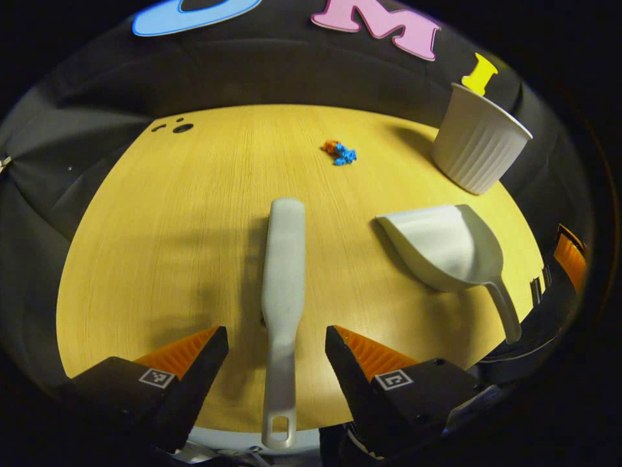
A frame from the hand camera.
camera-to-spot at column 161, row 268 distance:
0.187 m.
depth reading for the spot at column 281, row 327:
0.131 m.
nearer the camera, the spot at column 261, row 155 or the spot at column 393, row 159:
The spot at column 261, row 155.
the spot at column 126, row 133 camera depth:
0.354 m.
